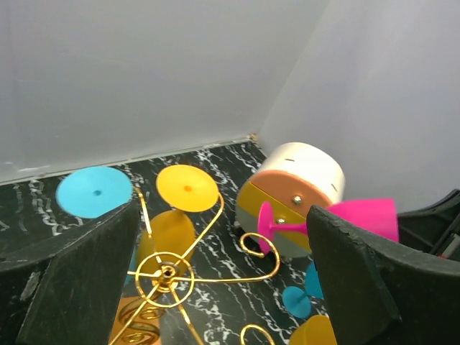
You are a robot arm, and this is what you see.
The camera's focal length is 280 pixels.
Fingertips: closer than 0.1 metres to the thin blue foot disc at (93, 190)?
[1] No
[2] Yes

[1]

